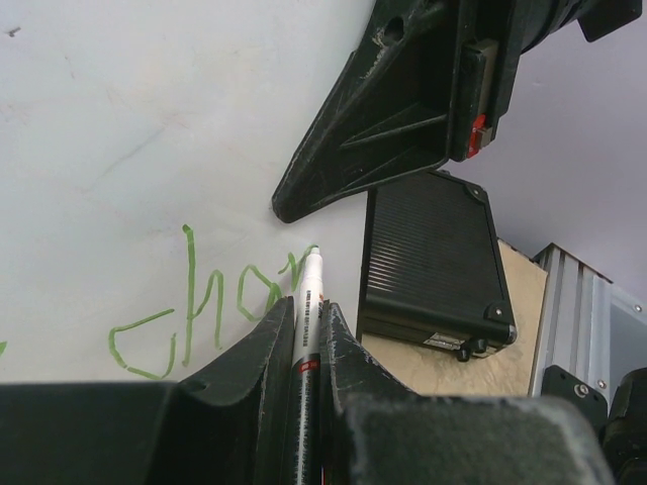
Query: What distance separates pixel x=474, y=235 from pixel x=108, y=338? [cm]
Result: 36.7
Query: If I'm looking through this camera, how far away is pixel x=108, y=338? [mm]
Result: 144
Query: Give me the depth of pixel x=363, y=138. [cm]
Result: 15.6
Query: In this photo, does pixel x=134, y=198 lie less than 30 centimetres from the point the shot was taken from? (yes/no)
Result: Yes.
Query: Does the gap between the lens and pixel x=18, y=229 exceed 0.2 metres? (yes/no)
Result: No.
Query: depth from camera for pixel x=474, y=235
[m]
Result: 0.421
